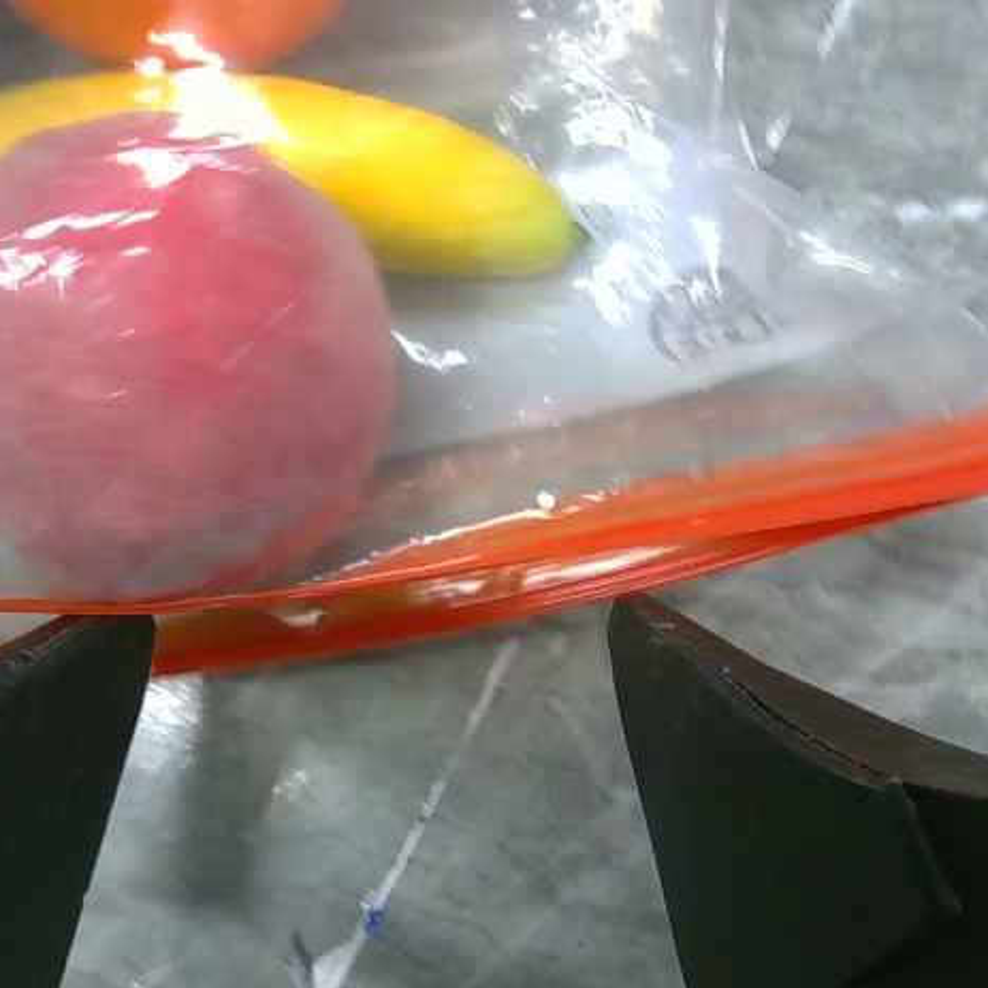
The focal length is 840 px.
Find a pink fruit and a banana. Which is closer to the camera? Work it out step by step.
Pink fruit: pixel (161, 342), depth: about 11.8 cm
Banana: pixel (440, 201), depth: about 15.4 cm
Comparison: 11.8 < 15.4
Closer to the camera: pink fruit
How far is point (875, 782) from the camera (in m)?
0.068
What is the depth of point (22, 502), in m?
0.122
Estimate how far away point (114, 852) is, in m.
0.167
